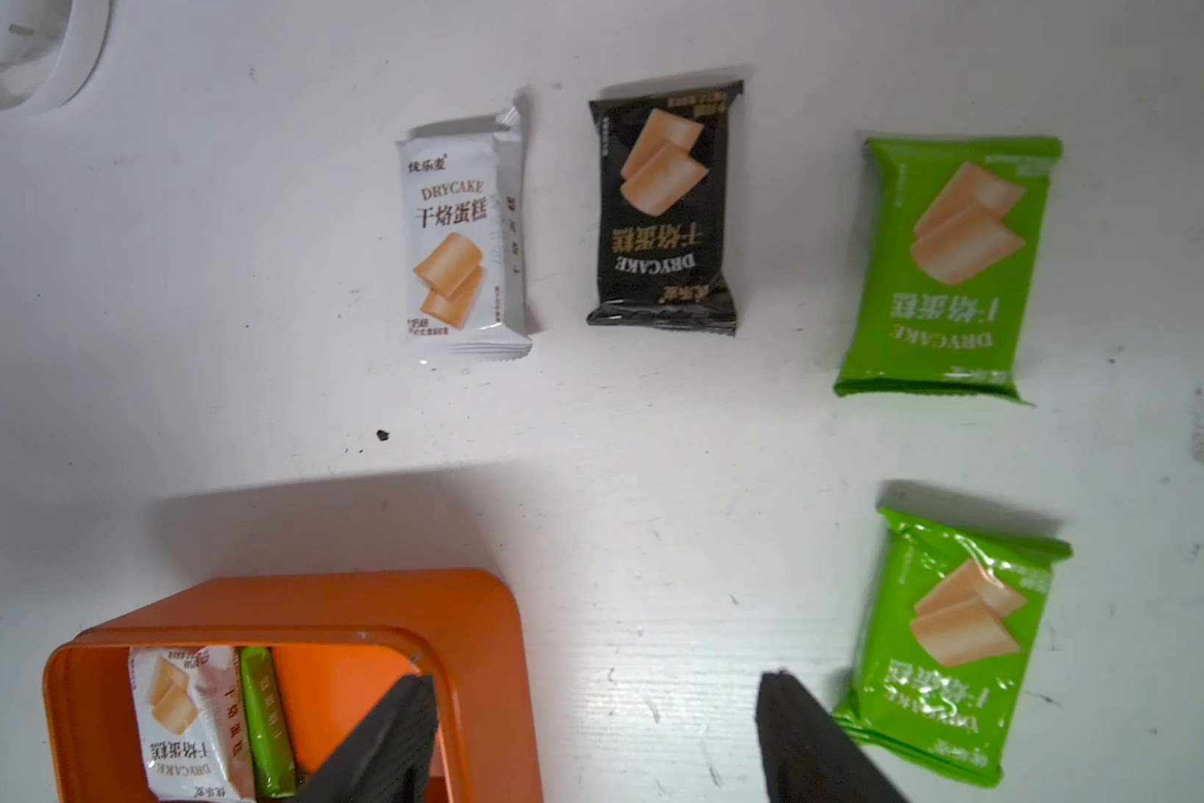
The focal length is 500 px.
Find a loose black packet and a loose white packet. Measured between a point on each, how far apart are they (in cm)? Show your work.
Loose black packet: pixel (664, 211), depth ≈ 17.1 cm
Loose white packet: pixel (467, 246), depth ≈ 19.0 cm
Offset across the image ≈ 7.2 cm
Depth offset = 19.0 - 17.1 = 1.9 cm
Distance = sqrt(offset across the image^2 + depth offset^2) = sqrt(7.2^2 + 1.9^2) = 7.4 cm
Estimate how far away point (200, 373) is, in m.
0.243
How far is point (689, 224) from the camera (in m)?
0.170
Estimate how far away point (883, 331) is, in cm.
15.8
